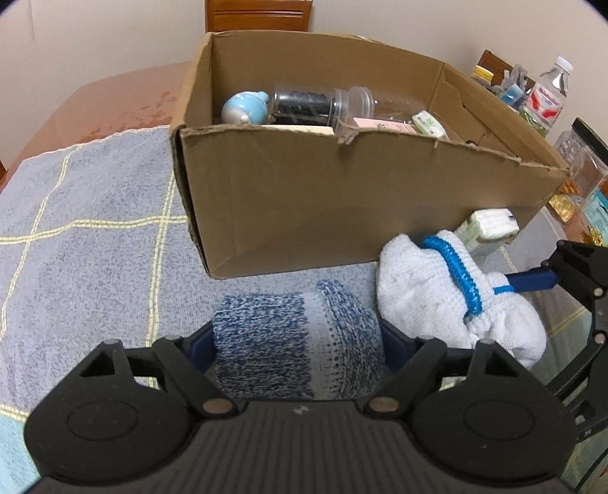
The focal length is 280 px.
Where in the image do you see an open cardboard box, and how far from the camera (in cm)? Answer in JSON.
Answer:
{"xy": [341, 197], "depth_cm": 12.6}

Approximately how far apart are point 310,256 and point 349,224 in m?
0.035

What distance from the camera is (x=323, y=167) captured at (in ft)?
0.360

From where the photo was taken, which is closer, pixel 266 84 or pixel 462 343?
pixel 462 343

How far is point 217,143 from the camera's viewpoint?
94mm

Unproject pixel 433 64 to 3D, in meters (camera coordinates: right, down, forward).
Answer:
(0.165, -0.238, 0.264)

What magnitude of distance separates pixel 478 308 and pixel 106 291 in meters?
0.228

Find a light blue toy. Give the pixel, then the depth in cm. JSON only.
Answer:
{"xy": [243, 106], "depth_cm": 23.2}

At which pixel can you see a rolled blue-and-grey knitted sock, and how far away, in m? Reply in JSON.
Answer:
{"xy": [281, 342], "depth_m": 0.119}

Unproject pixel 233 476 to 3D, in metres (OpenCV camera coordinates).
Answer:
(-0.012, 0.039, 0.038)

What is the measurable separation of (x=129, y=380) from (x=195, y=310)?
97 mm

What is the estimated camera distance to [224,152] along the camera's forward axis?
9.7 cm

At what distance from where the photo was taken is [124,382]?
2.39 inches

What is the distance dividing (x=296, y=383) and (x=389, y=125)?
264 millimetres

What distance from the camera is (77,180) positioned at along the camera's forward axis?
0.210 meters

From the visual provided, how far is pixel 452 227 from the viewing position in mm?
167

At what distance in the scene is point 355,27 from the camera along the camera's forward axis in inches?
33.52

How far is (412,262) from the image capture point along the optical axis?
149 mm

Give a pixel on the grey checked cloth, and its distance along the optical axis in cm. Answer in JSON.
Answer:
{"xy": [95, 247], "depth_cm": 17.2}

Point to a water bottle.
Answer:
(550,95)

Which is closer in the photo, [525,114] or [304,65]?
[304,65]

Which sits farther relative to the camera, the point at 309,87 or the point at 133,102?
the point at 133,102
